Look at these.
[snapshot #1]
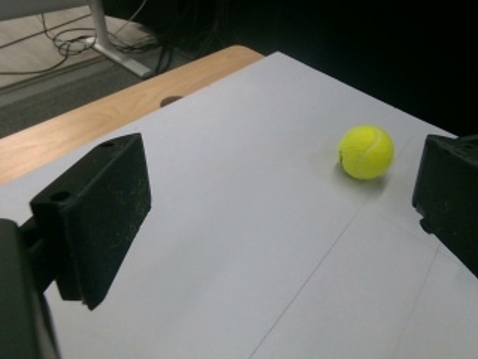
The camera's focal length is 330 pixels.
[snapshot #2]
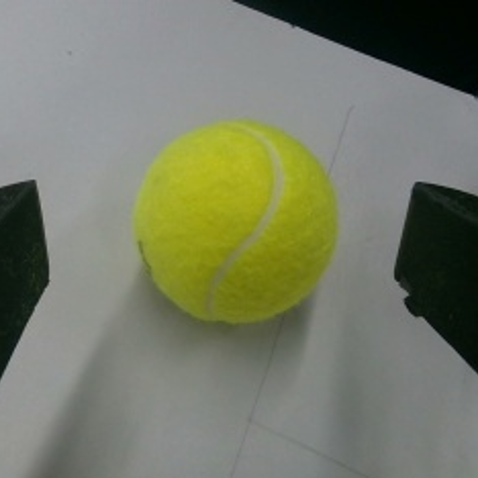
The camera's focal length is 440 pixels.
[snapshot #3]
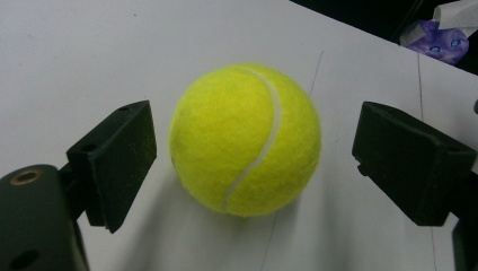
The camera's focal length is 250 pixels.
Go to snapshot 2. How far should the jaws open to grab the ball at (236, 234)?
Somewhere near 2.4 in.
